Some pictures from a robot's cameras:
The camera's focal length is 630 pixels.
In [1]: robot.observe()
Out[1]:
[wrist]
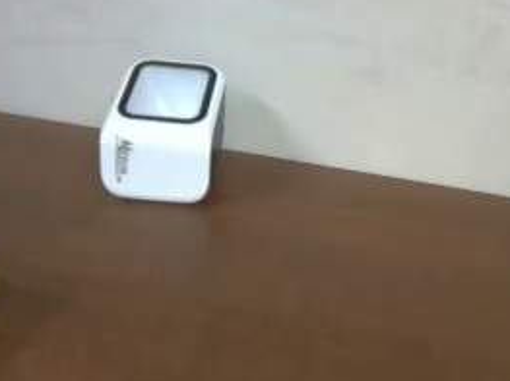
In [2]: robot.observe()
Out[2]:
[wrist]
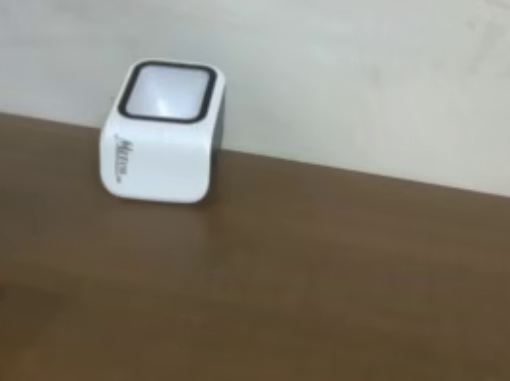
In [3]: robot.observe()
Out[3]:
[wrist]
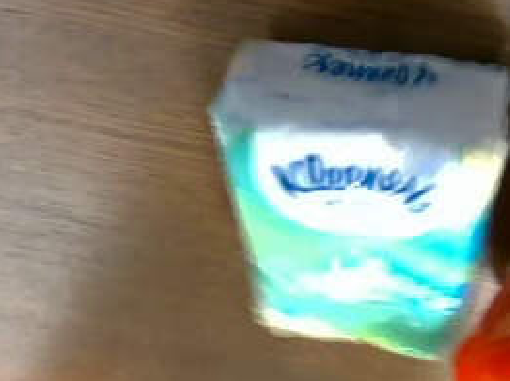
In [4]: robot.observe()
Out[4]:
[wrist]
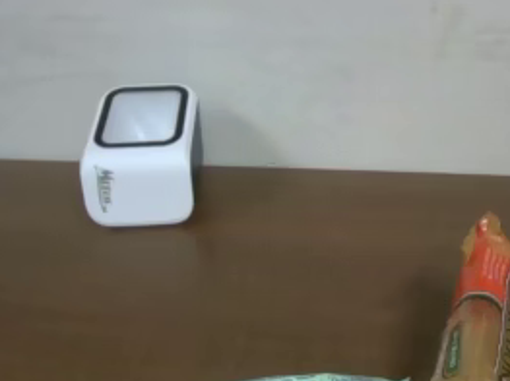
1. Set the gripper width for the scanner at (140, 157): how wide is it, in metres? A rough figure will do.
0.09 meters
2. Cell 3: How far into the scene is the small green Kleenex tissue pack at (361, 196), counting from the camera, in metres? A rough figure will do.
0.12 meters
